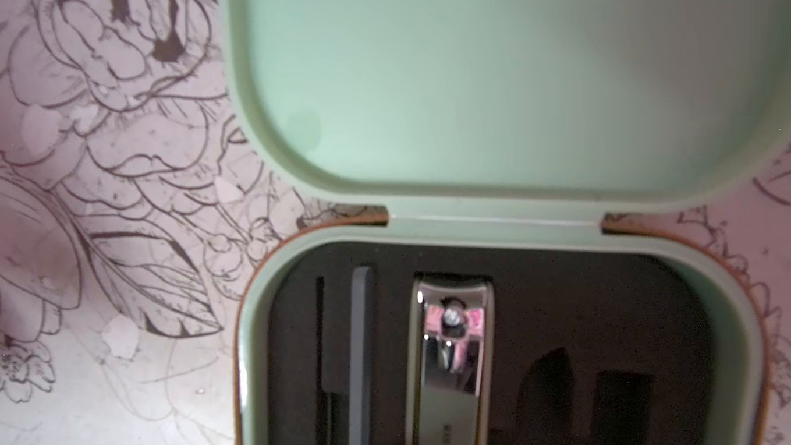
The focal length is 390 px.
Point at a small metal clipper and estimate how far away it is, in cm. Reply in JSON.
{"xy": [451, 304], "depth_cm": 8.6}
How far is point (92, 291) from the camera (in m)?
0.113
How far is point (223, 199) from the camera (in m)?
0.105
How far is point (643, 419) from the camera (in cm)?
8.8
